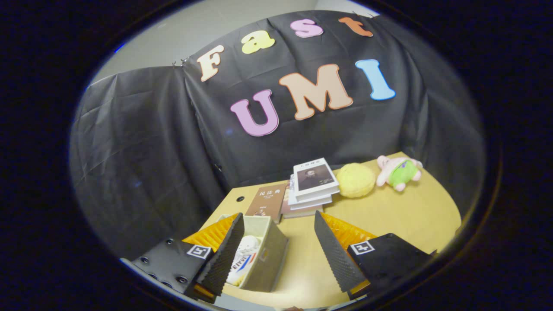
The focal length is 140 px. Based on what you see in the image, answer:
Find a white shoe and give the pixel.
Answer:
(247,257)

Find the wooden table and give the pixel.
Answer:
(402, 216)

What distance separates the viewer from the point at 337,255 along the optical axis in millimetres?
70

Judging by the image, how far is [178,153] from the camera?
2.712ft

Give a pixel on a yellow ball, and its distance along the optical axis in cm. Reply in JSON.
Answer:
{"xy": [355, 180], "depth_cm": 48.7}

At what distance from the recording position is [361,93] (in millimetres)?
643

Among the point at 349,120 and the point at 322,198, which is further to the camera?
the point at 349,120

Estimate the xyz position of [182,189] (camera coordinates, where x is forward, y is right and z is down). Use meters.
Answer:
(0.785, -0.666, 0.222)

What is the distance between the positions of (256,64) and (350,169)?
2.982 feet

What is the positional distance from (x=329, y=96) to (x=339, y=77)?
160mm

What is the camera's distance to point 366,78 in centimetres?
58.2

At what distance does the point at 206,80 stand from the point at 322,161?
1118 millimetres

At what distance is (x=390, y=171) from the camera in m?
0.449

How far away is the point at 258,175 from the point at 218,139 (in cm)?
46.2

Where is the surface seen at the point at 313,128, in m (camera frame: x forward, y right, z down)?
(0.834, 0.210, -0.227)

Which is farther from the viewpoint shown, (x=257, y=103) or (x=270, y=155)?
(x=270, y=155)

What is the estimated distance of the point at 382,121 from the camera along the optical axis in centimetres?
66.7

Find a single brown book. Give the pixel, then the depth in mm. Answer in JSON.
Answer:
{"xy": [267, 201], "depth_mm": 648}

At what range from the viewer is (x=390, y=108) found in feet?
2.004

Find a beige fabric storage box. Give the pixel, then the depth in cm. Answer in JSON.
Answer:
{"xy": [273, 255], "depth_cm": 29.7}

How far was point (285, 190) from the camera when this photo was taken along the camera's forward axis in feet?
2.276

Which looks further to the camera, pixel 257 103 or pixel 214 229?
pixel 257 103
